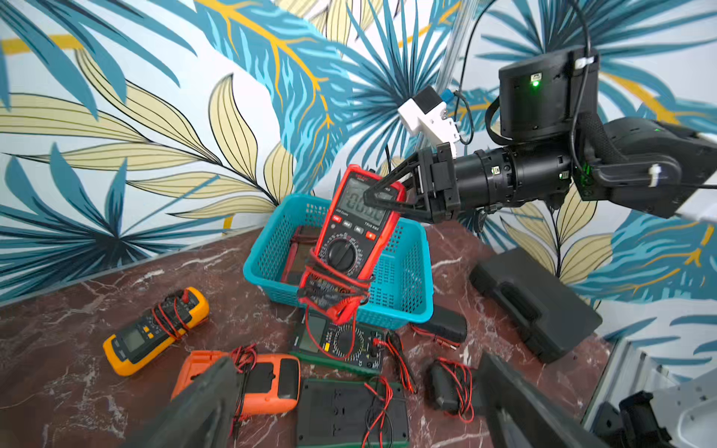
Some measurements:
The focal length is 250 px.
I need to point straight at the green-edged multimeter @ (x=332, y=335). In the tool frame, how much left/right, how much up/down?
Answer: Left by 48 mm; down by 303 mm.
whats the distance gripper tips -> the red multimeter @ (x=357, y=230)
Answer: Approx. 208 mm.
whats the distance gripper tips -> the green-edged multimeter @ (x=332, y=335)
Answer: Approx. 410 mm.
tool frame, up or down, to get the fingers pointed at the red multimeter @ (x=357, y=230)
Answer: Down.
